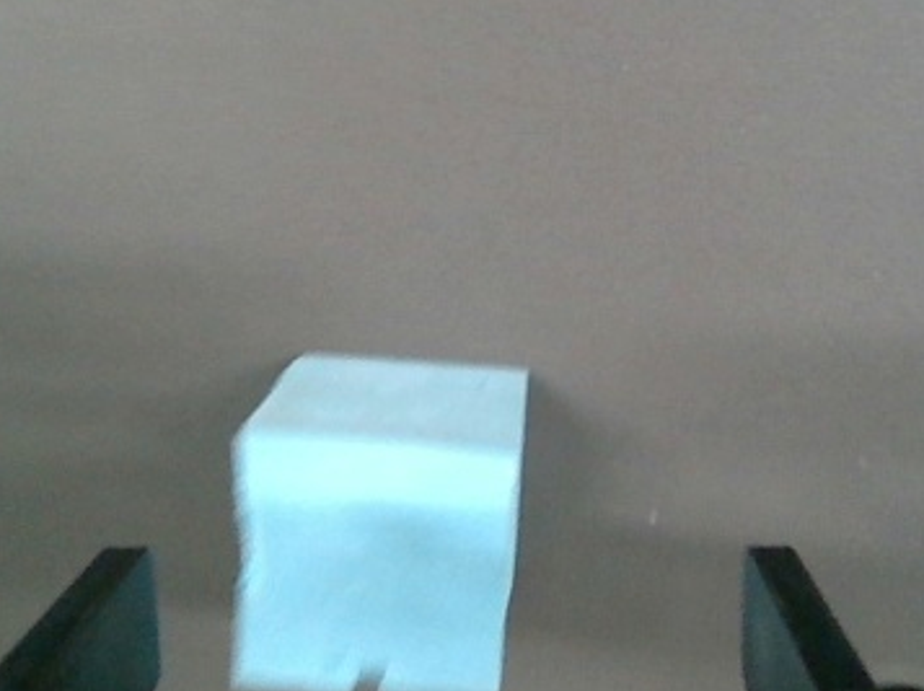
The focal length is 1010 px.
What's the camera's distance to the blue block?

Around 9 in.

